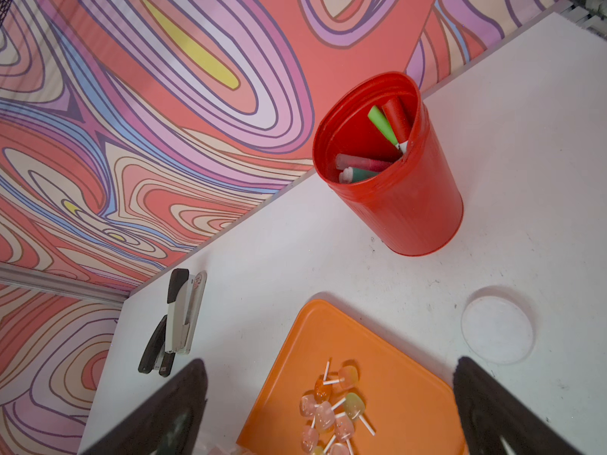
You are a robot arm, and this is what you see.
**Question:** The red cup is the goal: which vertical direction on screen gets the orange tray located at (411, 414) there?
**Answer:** Up

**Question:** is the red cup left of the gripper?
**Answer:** Nope

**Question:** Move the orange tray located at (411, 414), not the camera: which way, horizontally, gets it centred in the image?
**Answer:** Left

